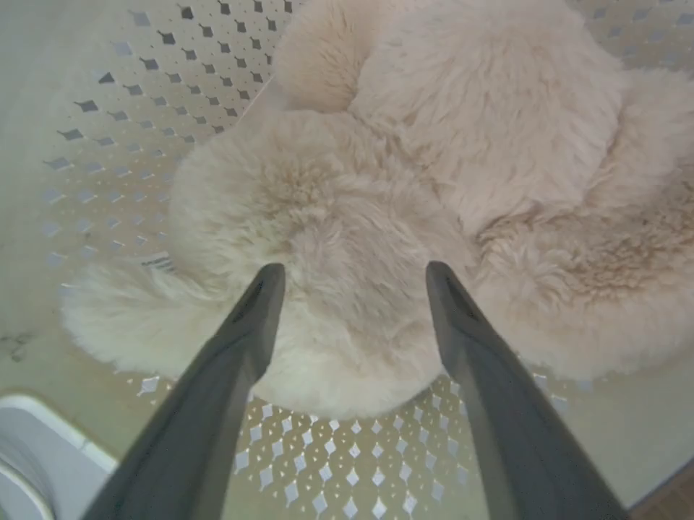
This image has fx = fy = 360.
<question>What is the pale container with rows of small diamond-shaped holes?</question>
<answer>It is a laundry basket or similar perforated basket.</answer>
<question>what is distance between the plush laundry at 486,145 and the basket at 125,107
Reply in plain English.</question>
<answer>6.1 in</answer>
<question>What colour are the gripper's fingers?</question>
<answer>The gripper's fingers are dark grey.</answer>
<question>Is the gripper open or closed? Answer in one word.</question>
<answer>Open</answer>
